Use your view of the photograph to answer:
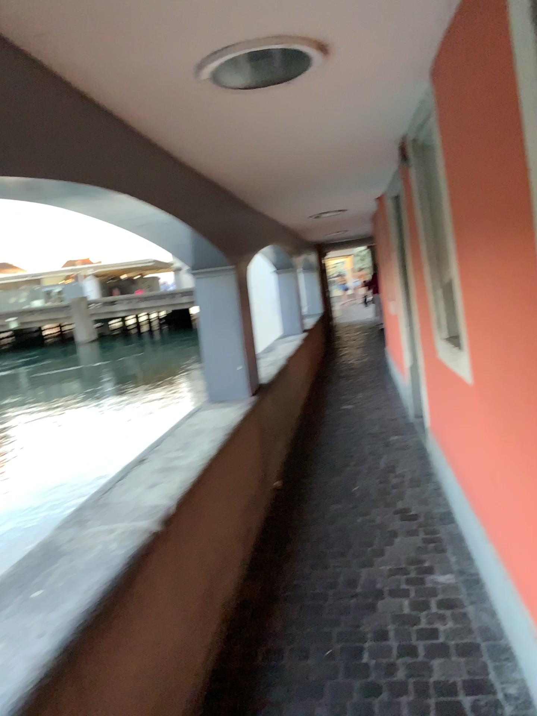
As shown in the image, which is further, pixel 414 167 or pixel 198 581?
pixel 414 167

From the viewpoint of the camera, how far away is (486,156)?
4.70 ft

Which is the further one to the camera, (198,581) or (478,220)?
(198,581)

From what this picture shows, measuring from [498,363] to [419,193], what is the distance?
97 centimetres

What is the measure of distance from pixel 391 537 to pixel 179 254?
74.1 inches

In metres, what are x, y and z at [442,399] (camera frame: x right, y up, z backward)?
(0.82, -0.23, -2.81)

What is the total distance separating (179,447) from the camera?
287 cm

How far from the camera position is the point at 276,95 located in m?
2.05

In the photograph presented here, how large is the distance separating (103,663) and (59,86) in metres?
1.54

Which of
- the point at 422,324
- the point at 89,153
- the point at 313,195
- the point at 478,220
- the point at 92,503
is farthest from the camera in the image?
the point at 313,195

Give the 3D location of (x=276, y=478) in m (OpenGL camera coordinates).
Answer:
(0.07, -0.90, -4.18)

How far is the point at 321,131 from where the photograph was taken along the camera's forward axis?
2586 millimetres

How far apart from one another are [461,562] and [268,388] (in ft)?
7.78

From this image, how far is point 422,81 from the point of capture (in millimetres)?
2115

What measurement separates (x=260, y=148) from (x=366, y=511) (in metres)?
2.07

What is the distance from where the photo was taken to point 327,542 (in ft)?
10.2

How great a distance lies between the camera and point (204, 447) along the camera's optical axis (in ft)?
9.43

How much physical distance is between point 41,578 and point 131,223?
1.53 metres

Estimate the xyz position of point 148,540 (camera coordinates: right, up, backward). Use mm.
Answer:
(-382, -609, -1916)

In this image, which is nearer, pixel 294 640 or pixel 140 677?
pixel 140 677

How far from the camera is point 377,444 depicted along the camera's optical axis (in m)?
4.62

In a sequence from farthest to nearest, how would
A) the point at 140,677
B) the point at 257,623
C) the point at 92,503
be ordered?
the point at 257,623 → the point at 92,503 → the point at 140,677

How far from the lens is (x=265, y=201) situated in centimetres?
438
